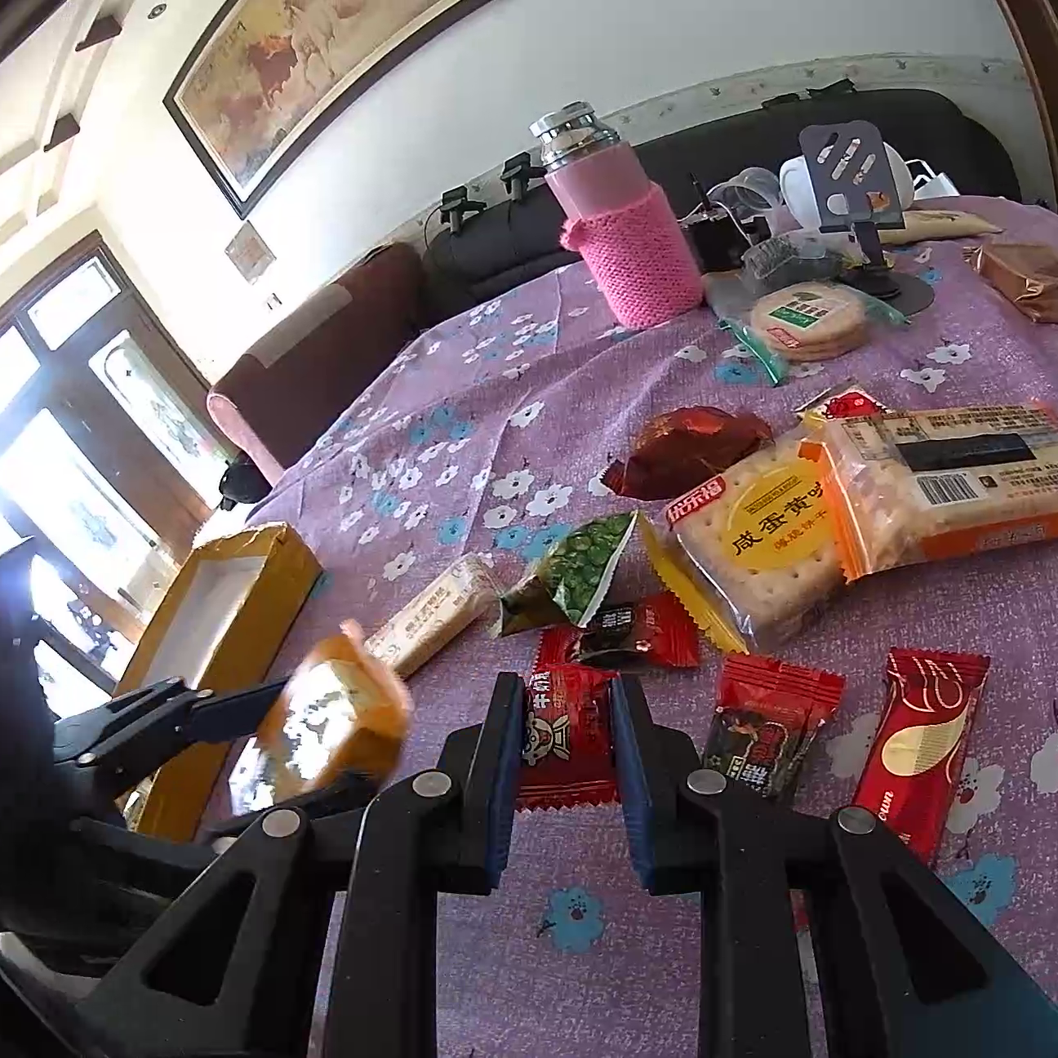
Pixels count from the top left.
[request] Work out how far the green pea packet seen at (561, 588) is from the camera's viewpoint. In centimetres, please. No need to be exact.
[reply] Roughly 18 centimetres
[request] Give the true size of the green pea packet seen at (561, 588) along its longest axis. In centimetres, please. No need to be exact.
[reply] Roughly 6 centimetres
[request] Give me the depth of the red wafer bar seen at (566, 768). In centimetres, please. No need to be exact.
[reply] Roughly 10 centimetres
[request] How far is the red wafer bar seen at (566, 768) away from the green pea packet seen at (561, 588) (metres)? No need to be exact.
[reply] Roughly 0.08 metres
